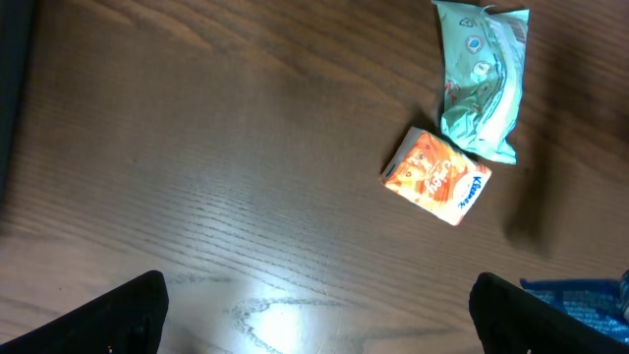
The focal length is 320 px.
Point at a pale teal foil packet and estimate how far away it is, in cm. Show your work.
Position in the image: (484, 35)
Edges: (445, 80), (521, 86)
Size in pixels = sqrt((521 - 445)^2 + (86 - 80)^2) = 76 px
Physical size ≈ 5.5 cm
Depth = focal length * physical size / size in pixels = 320 * 5.5 / 76 = 23.2 cm
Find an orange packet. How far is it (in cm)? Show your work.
Position in the image: (430, 173)
Edges: (396, 153), (475, 200)
Size in pixels = sqrt((475 - 396)^2 + (200 - 153)^2) = 92 px
Physical size ≈ 7.3 cm
Depth = focal length * physical size / size in pixels = 320 * 7.3 / 92 = 25.4 cm
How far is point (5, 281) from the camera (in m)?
0.27
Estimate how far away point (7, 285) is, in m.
0.27
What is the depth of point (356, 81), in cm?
26.1
